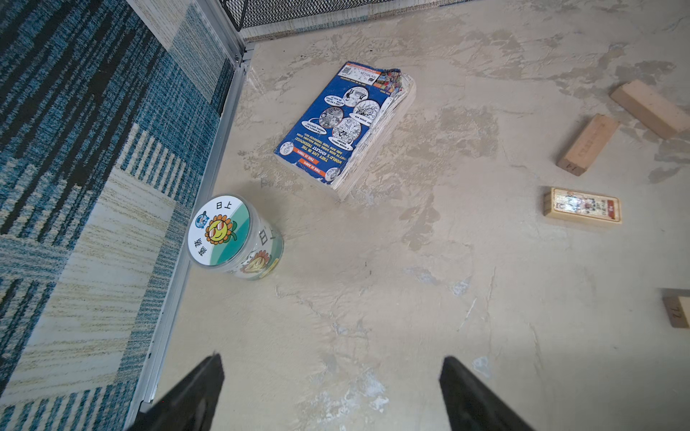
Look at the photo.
**Which direction, right or left, do you sweep the round labelled jar to get it closer to the gripper, as the camera sees it?
A: left
B: right**
B

**Would a rightward swipe starting at the round labelled jar, as seen by the camera, head toward the plain wood block near column 576, row 162?
A: no
B: yes**
B

**Horizontally speaking, is the plain wood block near column 576, row 162 between the book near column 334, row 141 and the left edge of the image?
A: yes
B: no**
B

